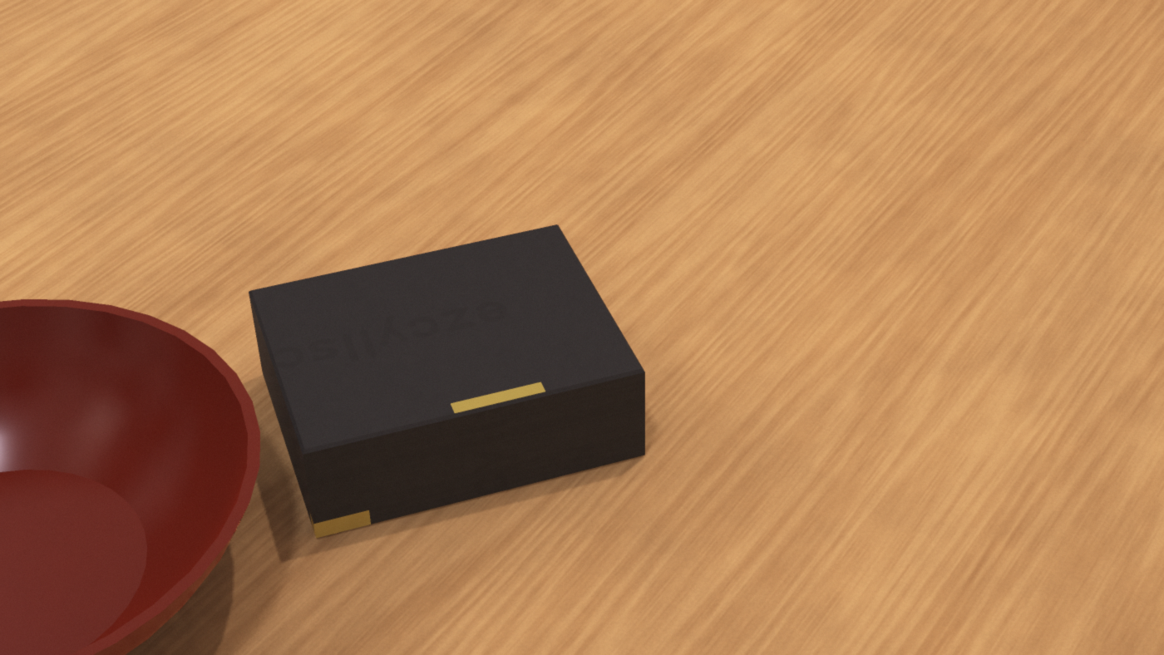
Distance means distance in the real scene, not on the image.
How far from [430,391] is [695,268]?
12.0 cm

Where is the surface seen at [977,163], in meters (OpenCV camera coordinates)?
(0.129, -0.053, 0.577)

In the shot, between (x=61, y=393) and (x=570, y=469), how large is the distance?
13.6 cm

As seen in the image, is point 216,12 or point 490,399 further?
point 216,12

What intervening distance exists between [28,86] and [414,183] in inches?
6.15

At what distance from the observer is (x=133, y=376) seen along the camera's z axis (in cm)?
46.5

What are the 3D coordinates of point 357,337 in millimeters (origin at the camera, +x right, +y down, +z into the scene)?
(-59, 2, 464)

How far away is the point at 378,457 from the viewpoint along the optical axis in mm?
439

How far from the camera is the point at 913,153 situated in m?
0.583

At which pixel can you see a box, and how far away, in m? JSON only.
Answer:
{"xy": [446, 377], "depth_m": 0.450}

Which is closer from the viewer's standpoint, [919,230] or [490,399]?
[490,399]

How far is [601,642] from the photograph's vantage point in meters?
0.420

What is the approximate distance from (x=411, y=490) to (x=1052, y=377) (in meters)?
0.181

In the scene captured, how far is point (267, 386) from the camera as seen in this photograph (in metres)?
0.494

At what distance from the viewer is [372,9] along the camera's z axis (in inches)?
26.28

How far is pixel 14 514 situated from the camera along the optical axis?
452mm

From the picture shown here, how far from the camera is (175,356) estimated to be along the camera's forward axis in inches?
18.02

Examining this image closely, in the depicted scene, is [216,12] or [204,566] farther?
[216,12]
